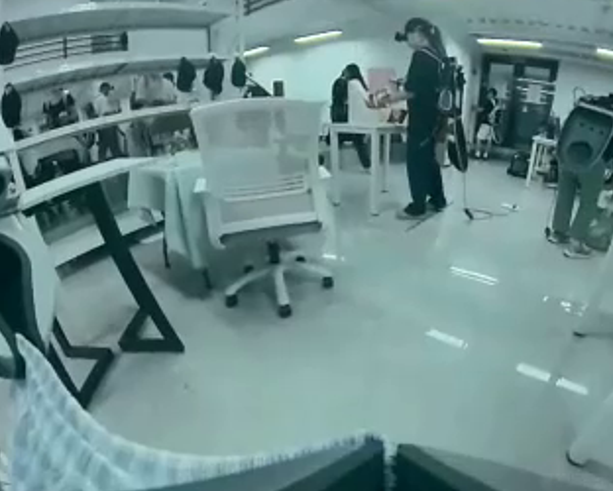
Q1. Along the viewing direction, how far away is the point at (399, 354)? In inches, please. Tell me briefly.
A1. The camera is separated from the point at (399, 354) by 40.1 in.

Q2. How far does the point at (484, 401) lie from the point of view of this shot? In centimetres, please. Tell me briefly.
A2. From the lens, the point at (484, 401) is about 74.3 cm away.

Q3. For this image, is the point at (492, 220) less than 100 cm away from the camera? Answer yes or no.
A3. No.

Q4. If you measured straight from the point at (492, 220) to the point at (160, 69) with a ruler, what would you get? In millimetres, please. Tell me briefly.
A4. A string stretched from the point at (492, 220) to the point at (160, 69) would measure 3072 mm.

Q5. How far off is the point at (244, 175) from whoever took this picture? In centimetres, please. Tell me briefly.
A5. The depth of the point at (244, 175) is 118.3 cm.

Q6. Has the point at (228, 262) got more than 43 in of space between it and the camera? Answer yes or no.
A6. Yes.

